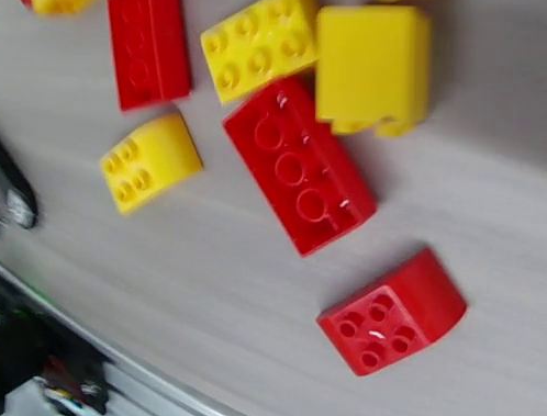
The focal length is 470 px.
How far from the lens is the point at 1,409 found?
30.6 centimetres

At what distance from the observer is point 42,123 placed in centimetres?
29.5

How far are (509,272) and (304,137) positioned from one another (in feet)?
0.315

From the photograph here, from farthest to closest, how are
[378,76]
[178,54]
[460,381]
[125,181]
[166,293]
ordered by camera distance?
[166,293] → [125,181] → [178,54] → [460,381] → [378,76]

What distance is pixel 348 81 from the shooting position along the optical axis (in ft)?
0.481

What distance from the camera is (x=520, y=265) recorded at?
0.160 metres

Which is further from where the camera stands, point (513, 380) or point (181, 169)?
point (181, 169)

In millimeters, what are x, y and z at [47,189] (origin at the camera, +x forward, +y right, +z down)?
(309, -167, -15)

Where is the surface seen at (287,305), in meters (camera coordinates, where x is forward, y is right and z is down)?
(0.222, 0.006, 0.047)

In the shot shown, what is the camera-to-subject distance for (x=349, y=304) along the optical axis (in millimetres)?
183

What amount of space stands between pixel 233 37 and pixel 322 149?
6.0 centimetres

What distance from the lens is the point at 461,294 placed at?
0.176m

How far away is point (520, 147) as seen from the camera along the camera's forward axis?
15.1 centimetres

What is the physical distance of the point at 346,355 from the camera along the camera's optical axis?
19.1cm

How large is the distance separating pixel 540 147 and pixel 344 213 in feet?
0.257

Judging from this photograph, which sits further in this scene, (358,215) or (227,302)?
(227,302)

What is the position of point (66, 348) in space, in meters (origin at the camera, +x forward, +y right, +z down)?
(0.345, -0.177, 0.113)

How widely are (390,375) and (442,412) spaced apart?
0.104ft

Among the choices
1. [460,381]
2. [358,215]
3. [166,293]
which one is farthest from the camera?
[166,293]

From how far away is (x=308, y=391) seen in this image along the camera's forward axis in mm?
230

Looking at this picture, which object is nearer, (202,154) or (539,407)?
(539,407)

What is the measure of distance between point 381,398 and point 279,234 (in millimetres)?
95

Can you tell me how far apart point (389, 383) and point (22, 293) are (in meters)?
0.336
